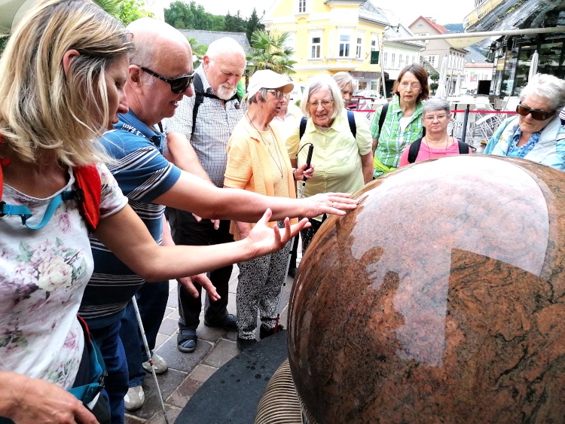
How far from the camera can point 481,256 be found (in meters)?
1.25

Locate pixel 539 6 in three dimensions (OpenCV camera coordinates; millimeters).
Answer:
(6923, -5534, 11688)

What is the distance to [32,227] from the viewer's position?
128 cm

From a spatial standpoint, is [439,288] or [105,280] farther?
[105,280]

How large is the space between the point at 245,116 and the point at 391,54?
50472 millimetres

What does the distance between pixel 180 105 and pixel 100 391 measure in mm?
2165

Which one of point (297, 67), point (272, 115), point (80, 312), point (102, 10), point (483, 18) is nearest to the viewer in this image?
point (102, 10)

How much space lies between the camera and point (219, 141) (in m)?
3.45

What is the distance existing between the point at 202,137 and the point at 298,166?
3.29ft

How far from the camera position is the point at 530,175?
1463mm

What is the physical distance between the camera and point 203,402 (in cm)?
236

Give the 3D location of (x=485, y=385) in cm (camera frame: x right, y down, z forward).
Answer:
(54, 46, 116)

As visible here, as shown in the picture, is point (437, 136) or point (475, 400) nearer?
point (475, 400)

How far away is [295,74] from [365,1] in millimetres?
10555

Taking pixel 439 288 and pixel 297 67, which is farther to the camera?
pixel 297 67

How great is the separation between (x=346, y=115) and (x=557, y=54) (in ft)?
43.1

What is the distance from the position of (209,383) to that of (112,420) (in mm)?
531

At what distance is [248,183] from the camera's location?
3.31 meters

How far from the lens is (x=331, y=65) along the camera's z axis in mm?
42312

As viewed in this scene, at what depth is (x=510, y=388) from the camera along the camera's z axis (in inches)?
45.2

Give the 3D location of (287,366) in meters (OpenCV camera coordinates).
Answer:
(0.02, 0.77, 2.16)

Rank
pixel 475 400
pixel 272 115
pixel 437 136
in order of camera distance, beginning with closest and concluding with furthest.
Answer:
pixel 475 400 < pixel 272 115 < pixel 437 136

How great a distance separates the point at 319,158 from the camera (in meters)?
3.95
